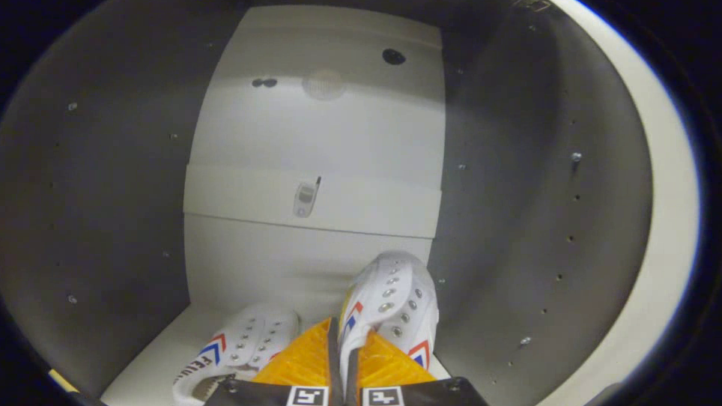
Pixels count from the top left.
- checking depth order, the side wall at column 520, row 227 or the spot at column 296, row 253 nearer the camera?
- The side wall at column 520, row 227
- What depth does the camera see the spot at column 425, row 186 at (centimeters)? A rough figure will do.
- Around 32 centimeters
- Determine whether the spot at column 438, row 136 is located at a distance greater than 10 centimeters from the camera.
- Yes
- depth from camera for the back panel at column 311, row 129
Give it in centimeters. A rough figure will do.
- Around 29 centimeters
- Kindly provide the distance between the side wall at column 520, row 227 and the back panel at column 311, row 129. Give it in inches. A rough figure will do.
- Around 10 inches
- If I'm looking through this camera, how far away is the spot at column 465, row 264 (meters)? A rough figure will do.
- Around 0.24 meters
